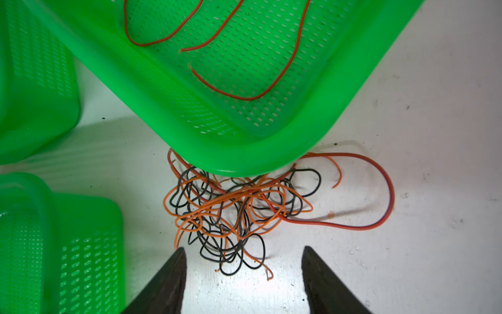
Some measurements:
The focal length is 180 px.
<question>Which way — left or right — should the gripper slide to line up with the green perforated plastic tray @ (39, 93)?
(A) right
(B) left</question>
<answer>B</answer>
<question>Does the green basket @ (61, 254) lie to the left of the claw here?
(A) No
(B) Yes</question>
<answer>B</answer>
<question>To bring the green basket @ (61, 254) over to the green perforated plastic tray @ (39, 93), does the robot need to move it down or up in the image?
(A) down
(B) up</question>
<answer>B</answer>
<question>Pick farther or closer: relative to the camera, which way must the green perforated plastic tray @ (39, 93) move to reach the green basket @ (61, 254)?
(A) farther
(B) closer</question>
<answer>B</answer>
